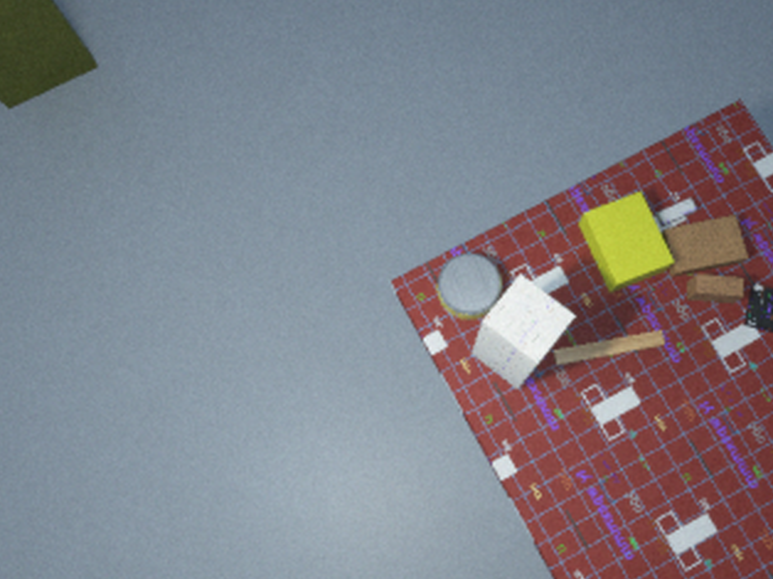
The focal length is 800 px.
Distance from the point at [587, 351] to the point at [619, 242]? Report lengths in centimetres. 15
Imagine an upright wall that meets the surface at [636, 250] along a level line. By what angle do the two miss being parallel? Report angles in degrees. 90
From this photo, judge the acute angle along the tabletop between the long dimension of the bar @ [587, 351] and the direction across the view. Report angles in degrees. 10
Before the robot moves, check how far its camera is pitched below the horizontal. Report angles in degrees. 74
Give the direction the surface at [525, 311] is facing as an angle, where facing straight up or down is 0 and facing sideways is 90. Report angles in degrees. 0
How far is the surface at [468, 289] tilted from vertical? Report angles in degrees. 90
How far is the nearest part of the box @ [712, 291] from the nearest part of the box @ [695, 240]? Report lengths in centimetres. 1
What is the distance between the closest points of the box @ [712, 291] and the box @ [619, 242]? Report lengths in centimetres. 3
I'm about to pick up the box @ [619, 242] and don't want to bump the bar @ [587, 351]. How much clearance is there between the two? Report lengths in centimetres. 6
